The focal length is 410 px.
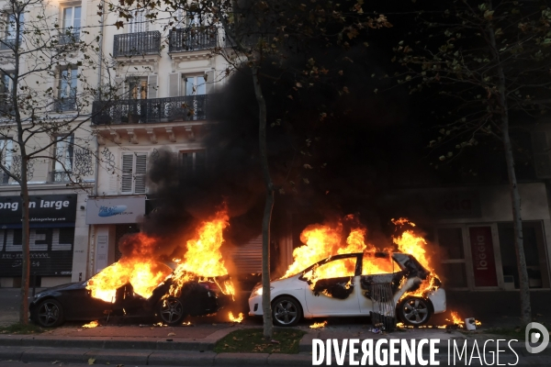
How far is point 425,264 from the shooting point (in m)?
9.95

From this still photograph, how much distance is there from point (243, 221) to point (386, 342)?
5695mm

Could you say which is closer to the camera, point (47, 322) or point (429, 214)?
point (47, 322)

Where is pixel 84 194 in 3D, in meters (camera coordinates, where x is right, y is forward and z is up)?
(-7.28, 15.77, -0.40)

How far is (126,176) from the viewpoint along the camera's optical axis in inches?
623

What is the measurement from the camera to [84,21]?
16.4 m

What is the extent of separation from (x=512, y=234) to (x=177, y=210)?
36.9ft

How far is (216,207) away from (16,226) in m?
10.1

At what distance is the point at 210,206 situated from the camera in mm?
10344

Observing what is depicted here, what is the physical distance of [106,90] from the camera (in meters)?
15.1

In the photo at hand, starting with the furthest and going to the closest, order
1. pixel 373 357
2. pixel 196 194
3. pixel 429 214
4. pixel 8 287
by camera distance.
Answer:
pixel 8 287, pixel 429 214, pixel 196 194, pixel 373 357

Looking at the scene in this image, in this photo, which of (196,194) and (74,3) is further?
(74,3)

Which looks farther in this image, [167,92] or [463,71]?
[167,92]

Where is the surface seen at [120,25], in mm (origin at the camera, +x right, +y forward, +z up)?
(-2816, 7512, 2883)

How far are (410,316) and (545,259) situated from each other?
8.63 meters

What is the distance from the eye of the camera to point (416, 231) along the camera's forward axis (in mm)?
10867

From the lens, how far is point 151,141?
15.8 m

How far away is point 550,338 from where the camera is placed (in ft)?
21.5

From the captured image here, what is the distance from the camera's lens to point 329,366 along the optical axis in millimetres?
5809

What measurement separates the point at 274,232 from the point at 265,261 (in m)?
6.35

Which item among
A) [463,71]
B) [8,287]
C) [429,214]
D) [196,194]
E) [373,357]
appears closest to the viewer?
[373,357]

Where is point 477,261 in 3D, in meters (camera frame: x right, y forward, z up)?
(6.83, 13.99, -2.63)

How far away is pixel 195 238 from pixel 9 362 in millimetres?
4560
